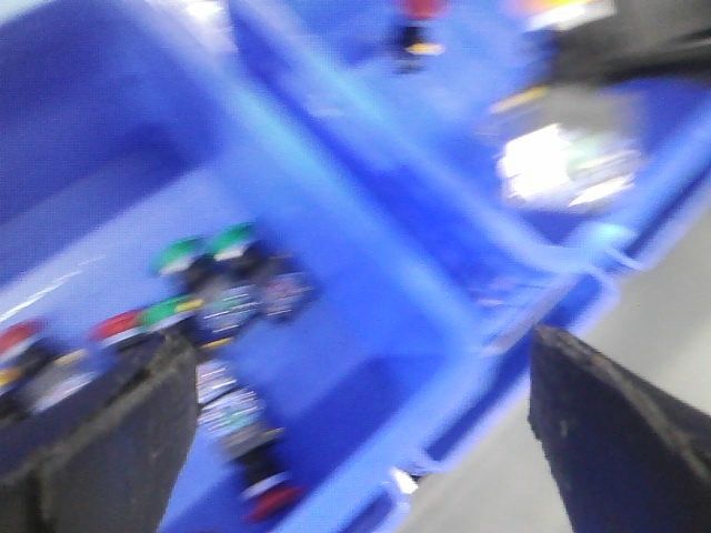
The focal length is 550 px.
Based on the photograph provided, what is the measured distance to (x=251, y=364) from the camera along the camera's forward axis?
39.5 centimetres

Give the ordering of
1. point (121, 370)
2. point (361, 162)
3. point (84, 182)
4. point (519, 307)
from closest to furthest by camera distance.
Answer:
point (121, 370) → point (519, 307) → point (361, 162) → point (84, 182)

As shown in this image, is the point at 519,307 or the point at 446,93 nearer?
the point at 519,307

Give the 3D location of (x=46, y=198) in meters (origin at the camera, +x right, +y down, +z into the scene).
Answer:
(-0.239, -0.035, 0.425)

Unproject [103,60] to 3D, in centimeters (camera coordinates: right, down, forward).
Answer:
(-16.8, -12.2, 36.9)

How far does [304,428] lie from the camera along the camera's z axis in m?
0.382

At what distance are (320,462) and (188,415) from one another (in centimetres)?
28.4

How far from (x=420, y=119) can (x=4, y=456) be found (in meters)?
0.476

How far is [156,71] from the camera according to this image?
388mm

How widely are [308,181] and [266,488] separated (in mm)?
196

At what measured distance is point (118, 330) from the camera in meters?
0.368

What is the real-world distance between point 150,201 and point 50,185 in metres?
0.071

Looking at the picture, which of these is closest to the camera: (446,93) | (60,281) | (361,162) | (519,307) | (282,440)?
(519,307)

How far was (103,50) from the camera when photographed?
36.3cm

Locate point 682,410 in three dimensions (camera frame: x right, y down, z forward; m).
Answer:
(0.047, 0.024, 0.079)

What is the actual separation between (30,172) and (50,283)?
0.081 meters

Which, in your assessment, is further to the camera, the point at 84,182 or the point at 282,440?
the point at 84,182

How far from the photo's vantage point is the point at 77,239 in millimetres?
421

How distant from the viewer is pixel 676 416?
77 millimetres

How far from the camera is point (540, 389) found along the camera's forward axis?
10.9 centimetres

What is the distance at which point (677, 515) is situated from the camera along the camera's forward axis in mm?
67

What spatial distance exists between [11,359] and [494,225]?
0.312 metres

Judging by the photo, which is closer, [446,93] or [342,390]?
[342,390]
